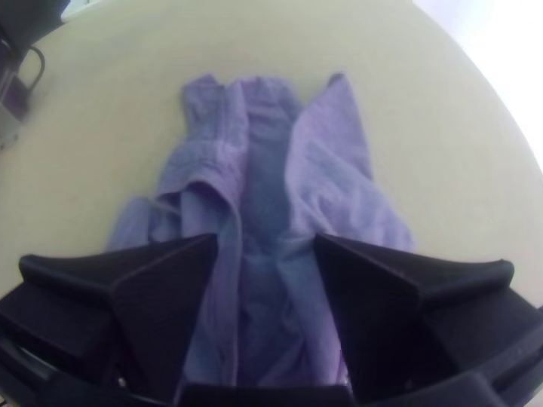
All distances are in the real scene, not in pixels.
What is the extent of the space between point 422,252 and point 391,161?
0.267ft

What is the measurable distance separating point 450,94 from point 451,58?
0.287 ft

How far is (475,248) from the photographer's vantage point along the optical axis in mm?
179

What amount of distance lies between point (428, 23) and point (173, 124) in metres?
0.411

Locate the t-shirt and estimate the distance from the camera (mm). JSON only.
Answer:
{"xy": [264, 197], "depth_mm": 160}

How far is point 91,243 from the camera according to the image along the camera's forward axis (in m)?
0.180

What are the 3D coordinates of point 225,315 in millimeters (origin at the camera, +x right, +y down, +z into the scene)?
(-26, 64, 135)

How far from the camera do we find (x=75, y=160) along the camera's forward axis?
0.670 feet

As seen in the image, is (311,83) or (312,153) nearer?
(312,153)

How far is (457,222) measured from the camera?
18.7 cm

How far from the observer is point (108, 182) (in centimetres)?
19.7

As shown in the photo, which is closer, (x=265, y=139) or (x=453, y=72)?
(x=265, y=139)

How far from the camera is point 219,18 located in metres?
0.268

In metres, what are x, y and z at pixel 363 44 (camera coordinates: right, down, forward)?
(0.113, -0.187, 0.253)

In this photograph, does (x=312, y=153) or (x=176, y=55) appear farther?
(x=176, y=55)

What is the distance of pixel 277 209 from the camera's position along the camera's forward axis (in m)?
0.156

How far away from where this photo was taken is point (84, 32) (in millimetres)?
281

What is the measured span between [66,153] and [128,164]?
0.299ft
